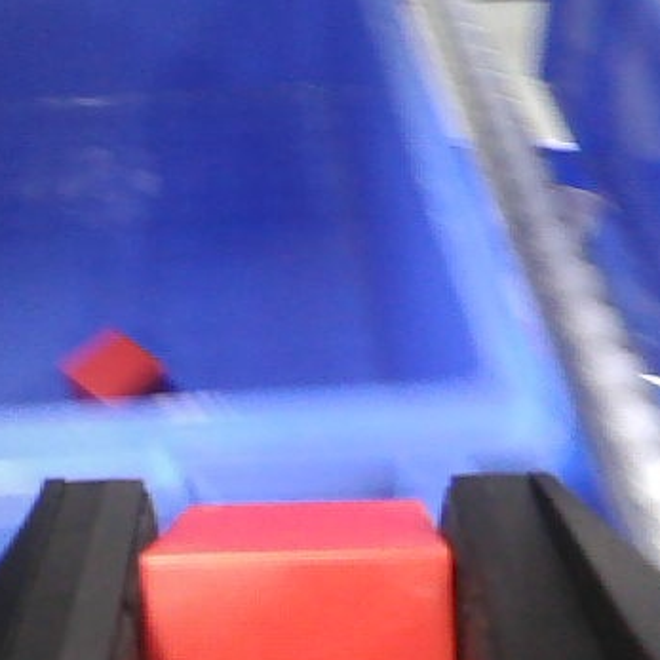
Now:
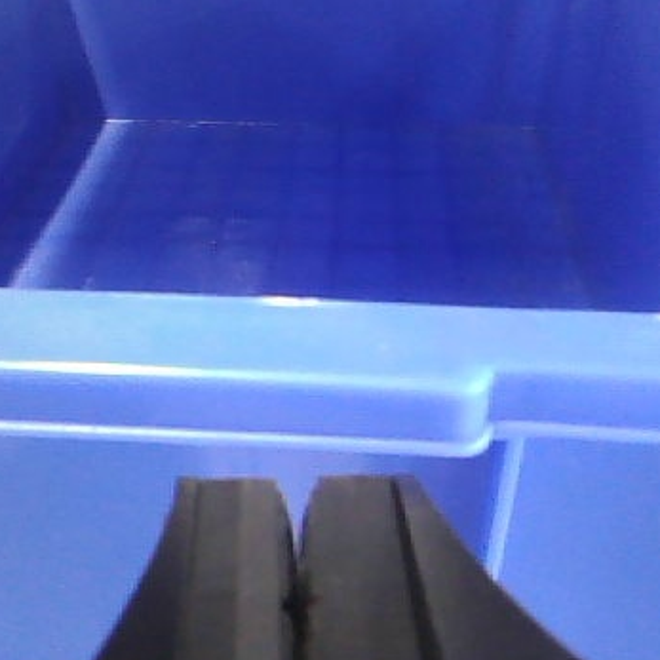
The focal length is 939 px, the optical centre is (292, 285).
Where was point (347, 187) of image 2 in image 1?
[159, 160]
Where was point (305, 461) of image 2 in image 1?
hidden
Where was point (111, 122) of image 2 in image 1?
out of view
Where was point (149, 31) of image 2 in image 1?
out of view
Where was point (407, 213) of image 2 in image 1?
[210, 183]
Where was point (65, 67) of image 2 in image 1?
out of view
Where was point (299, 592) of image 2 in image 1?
on the gripper
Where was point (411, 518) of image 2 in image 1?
on the gripper
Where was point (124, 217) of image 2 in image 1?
out of view
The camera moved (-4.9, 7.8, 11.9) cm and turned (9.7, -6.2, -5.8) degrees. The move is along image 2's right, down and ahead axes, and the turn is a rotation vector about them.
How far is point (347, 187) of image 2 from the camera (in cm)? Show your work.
Same point in image 1: (159, 160)
Lens distortion: small
Without the rotation = (159, 160) rotated by (-9.7, 6.2, 5.8) degrees = (267, 313)
Disparity in y = 313 - 187 = 126 px
Pixels from centre = 313 - 285 = 28 px
Depth = (focal length * move down - pixels from centre * move ahead) / disparity = (939 * 7.8 - 28 * 11.9) / 126 = (7324.2 - 333.2) / 126 = 6991 / 126 = 55.5 cm
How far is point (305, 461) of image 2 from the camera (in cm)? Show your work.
Same point in image 1: hidden, so can't triangulate
Depth ≈ 17.2 cm
